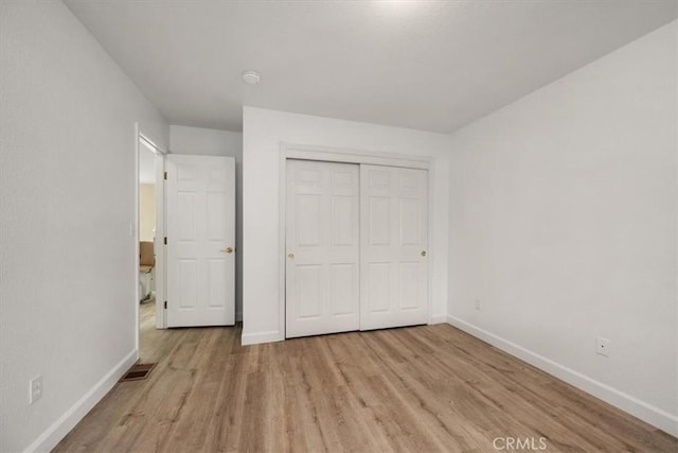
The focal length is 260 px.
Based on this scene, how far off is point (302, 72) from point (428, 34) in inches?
37.8

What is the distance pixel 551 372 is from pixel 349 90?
295cm

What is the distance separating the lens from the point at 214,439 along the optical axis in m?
1.46

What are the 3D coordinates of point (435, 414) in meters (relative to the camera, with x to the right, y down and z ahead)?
(0.62, 1.20, 1.68)

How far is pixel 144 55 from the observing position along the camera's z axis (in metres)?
1.89

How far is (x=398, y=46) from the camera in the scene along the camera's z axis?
1.77 metres

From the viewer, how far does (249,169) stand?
2.68 meters

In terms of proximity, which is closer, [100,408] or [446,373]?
[100,408]

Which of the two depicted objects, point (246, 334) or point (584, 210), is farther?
point (246, 334)

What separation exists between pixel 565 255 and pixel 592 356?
2.46ft

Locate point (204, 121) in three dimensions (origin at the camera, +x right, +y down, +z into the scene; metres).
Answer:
(-1.60, -1.25, 3.13)

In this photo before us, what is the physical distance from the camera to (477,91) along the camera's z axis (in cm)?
236

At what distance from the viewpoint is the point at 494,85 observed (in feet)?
7.38

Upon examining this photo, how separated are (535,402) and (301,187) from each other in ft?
8.70

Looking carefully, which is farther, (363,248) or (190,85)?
(363,248)

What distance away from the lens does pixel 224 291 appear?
3.19 meters

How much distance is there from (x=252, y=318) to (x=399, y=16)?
2752 mm

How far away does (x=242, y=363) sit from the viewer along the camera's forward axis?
2.31 metres

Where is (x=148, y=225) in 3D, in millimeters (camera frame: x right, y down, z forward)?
(-4451, -25, 6117)

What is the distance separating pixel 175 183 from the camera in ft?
10.1

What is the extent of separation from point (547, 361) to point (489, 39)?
2515mm

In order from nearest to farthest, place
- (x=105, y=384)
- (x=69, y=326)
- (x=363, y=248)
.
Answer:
(x=69, y=326) < (x=105, y=384) < (x=363, y=248)

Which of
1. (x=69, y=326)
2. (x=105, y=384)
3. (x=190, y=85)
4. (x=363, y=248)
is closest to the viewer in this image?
(x=69, y=326)
